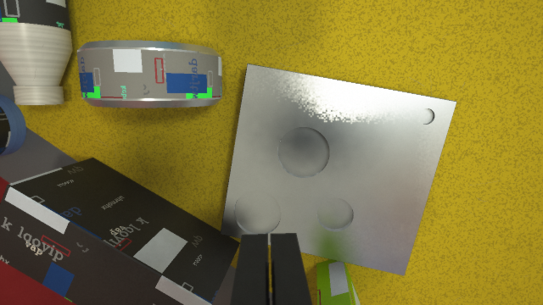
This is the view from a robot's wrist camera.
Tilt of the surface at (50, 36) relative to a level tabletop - 68 degrees
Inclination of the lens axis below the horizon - 77 degrees
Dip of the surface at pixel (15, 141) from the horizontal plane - 90 degrees
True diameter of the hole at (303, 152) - 4 cm
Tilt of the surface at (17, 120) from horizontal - 90 degrees
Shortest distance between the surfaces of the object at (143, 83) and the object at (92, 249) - 6 cm
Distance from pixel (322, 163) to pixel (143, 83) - 13 cm
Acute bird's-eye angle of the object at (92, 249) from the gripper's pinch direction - 31 degrees
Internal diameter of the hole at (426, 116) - 1 cm
